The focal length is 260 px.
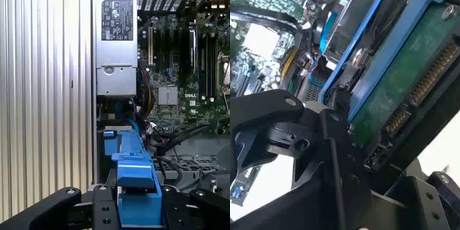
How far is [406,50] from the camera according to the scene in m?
0.118

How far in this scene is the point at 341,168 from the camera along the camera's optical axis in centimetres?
8.3

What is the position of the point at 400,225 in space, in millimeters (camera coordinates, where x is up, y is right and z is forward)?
(-36, 18, 84)

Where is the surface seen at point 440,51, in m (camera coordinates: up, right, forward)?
(0.023, 0.034, 0.094)

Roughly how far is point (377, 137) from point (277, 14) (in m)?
0.223

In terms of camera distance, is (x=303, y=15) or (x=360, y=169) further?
(x=303, y=15)

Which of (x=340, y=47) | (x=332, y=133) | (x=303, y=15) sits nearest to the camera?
(x=332, y=133)

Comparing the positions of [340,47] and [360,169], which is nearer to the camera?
[360,169]

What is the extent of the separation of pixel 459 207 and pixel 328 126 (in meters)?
0.062

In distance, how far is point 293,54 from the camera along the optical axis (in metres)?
0.360

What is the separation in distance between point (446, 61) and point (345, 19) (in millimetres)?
209

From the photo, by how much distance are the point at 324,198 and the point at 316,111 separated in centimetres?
5.3

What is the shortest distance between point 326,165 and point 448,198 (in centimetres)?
5.7

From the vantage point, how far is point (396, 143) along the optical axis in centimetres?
10.5

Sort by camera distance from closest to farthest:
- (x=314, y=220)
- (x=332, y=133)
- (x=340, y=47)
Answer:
(x=314, y=220) → (x=332, y=133) → (x=340, y=47)

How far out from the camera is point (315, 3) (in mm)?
388

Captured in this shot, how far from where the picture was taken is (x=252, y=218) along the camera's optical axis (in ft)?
0.202

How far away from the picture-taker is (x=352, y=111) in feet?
0.465

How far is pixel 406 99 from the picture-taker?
0.103 m

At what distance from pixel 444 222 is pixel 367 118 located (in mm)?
58

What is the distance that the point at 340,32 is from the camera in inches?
11.23

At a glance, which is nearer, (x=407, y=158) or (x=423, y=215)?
(x=423, y=215)

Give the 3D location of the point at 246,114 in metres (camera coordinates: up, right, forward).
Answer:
(0.000, -0.032, 0.087)
